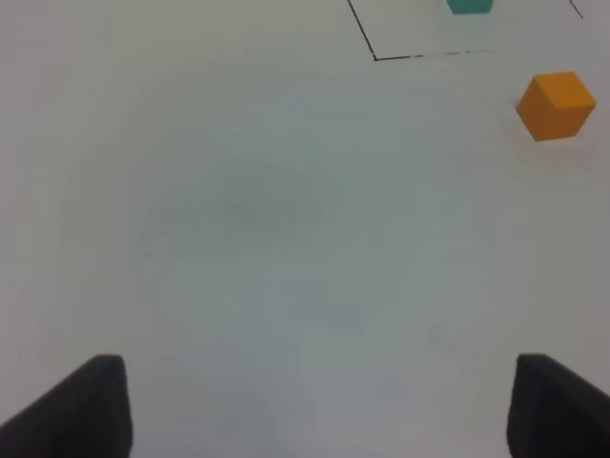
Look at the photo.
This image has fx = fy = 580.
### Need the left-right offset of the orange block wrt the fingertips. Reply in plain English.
Something like 19.6cm to the right.

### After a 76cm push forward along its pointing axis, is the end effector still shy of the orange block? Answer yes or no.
no

